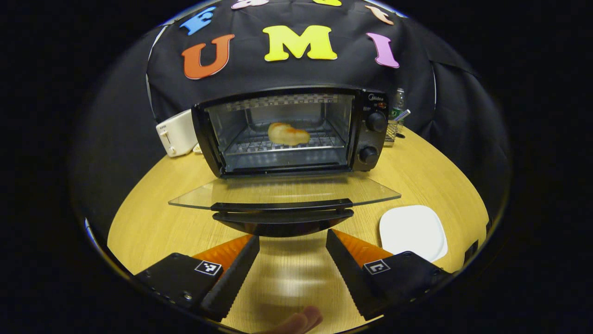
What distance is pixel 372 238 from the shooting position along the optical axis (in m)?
0.168

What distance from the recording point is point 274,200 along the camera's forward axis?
24.7 centimetres

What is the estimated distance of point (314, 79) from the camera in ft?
1.690

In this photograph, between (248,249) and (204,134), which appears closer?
(248,249)

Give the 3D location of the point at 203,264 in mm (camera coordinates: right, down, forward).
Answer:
(-58, 69, 63)

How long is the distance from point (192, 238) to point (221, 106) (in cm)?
24.5

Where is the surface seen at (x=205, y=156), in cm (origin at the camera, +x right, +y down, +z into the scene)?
(-16.2, -2.9, 23.8)

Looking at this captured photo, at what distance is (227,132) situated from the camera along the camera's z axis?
26.9 cm

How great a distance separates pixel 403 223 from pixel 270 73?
0.707 m

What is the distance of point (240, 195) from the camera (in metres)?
0.260

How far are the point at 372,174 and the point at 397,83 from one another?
65.3 cm

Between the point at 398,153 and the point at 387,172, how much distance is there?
119 mm

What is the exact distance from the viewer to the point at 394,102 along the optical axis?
39.8 cm

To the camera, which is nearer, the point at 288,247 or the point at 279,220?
the point at 279,220

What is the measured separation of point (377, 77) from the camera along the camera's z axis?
0.478 m

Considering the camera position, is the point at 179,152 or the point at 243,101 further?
the point at 179,152

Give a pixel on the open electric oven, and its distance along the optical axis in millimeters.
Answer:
[365,137], 216 millimeters

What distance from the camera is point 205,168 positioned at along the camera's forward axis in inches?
13.56
